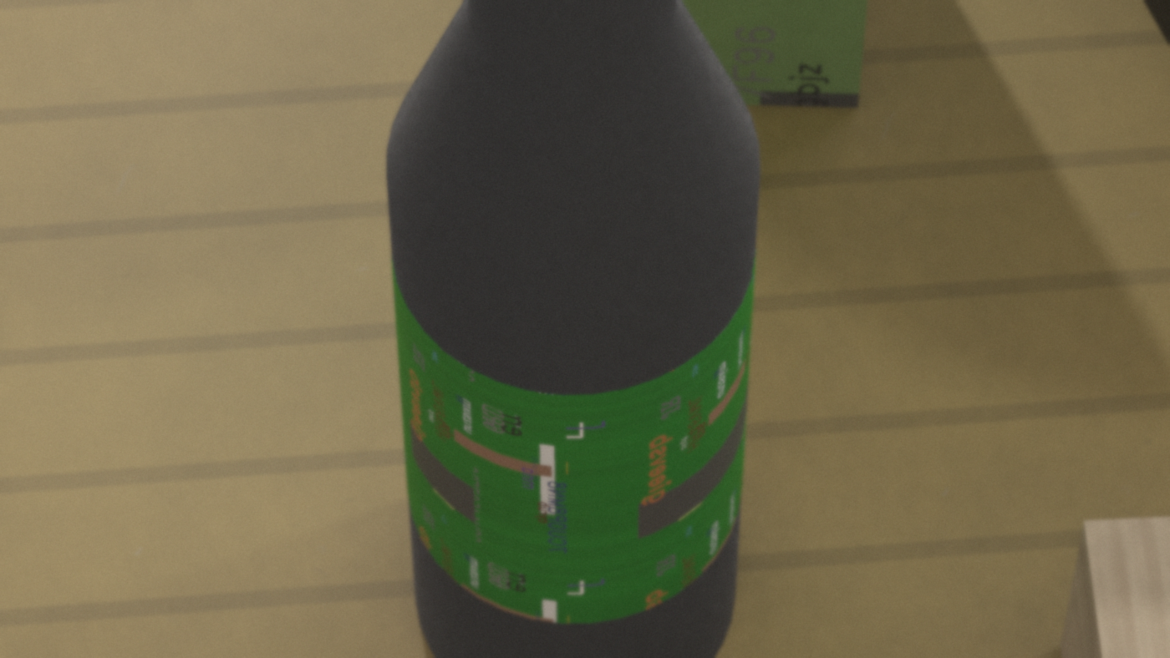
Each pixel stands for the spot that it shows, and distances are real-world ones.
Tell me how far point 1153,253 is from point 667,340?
0.19m

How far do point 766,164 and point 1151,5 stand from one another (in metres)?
0.09

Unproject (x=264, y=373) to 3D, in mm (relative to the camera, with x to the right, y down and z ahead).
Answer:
(-62, 9, 835)

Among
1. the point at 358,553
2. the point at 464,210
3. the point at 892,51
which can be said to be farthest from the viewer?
the point at 892,51

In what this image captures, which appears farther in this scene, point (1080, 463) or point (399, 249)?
point (1080, 463)

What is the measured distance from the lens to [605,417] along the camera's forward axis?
2.306 feet

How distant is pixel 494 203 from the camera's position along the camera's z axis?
668 mm

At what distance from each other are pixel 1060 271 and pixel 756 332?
61mm

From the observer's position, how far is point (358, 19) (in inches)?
34.71

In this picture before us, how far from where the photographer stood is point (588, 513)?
2.389 feet

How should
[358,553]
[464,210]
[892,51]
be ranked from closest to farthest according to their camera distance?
1. [464,210]
2. [358,553]
3. [892,51]

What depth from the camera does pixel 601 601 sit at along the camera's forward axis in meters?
0.75

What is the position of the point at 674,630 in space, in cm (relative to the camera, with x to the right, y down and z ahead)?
(1.6, 5.4, 77.4)

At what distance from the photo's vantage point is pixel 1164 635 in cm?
75.2

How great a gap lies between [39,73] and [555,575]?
191 mm

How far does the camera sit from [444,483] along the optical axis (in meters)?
0.74

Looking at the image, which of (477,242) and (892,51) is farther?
(892,51)

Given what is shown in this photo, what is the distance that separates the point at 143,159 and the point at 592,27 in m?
0.24

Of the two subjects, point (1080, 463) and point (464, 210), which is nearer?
point (464, 210)

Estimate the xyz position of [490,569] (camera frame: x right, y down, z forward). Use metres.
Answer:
(-0.016, 0.042, 0.751)

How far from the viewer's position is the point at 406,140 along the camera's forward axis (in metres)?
0.68

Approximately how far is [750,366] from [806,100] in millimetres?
62

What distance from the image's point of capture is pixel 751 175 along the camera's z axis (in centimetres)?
68.8
